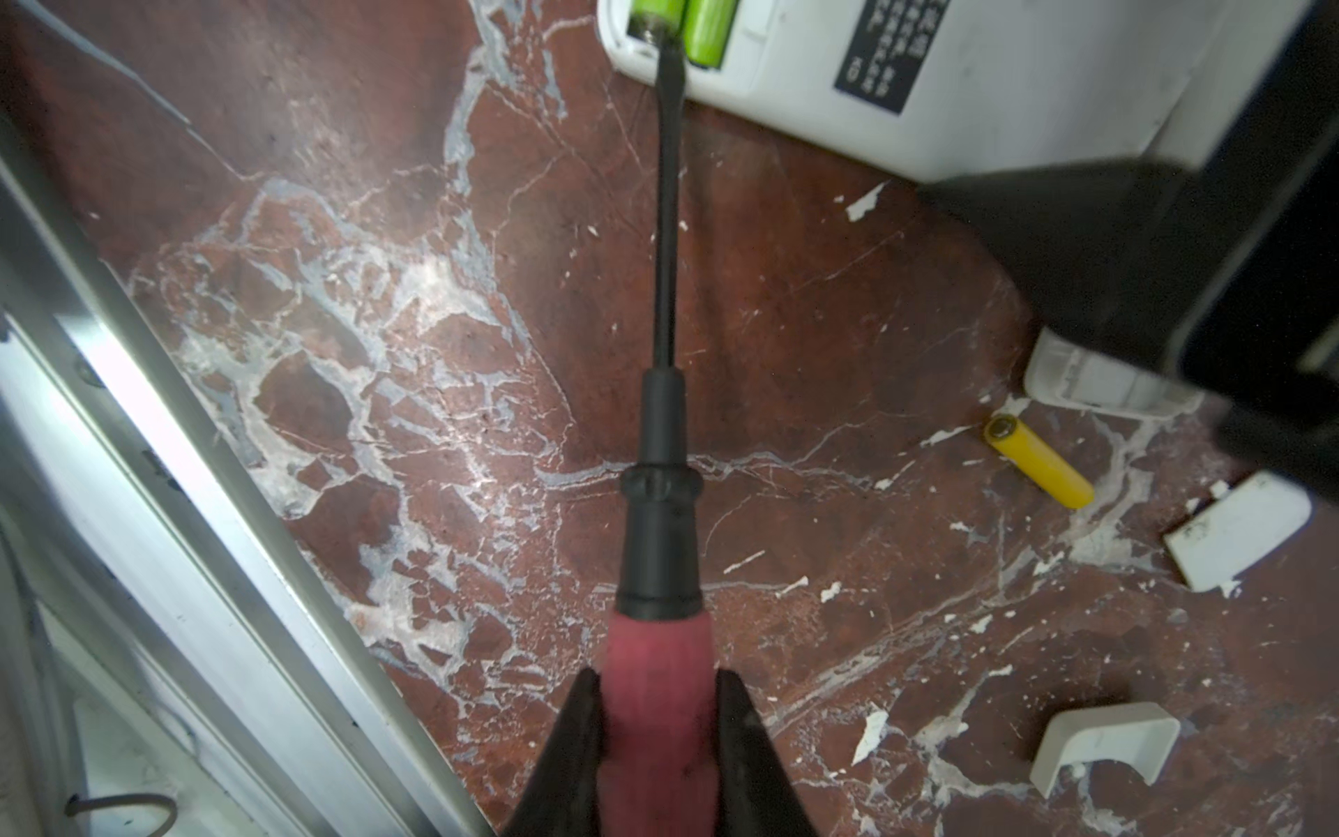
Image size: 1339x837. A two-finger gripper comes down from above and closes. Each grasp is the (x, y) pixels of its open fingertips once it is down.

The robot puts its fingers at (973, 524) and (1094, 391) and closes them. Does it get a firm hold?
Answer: No

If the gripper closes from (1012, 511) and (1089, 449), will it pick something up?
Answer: Yes

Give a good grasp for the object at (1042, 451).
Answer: [[956, 370], [1095, 527]]

